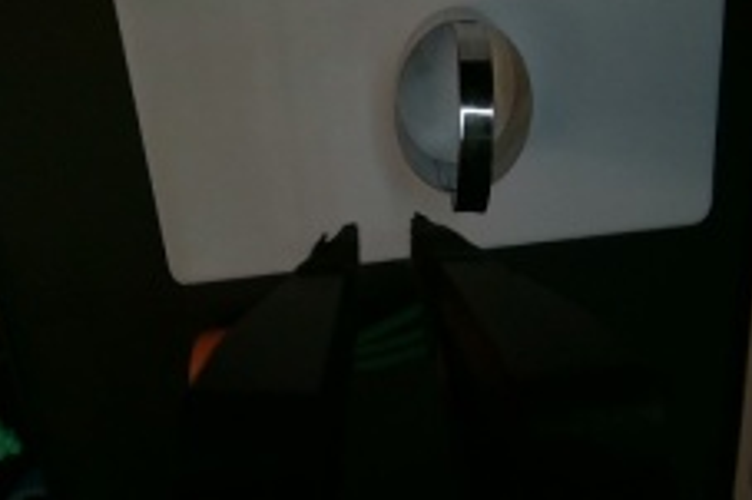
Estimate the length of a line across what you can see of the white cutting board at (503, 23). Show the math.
Actual span ~ 27.3 cm
Edge pixels: (120, 23), (720, 23)
Span in pixels = 720 - 120 = 600 px
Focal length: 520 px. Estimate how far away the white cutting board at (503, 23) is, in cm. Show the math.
Distance = focal length * actual span / span in pixels = 520 * 27.3 / 600 = 23.7 cm
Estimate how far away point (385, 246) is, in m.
0.265
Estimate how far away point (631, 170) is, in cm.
24.5
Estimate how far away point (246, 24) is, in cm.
24.5
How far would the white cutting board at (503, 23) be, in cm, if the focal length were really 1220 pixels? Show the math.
Distance = focal length * actual span / span in pixels = 1220 * 27.3 / 600 = 55.5 cm
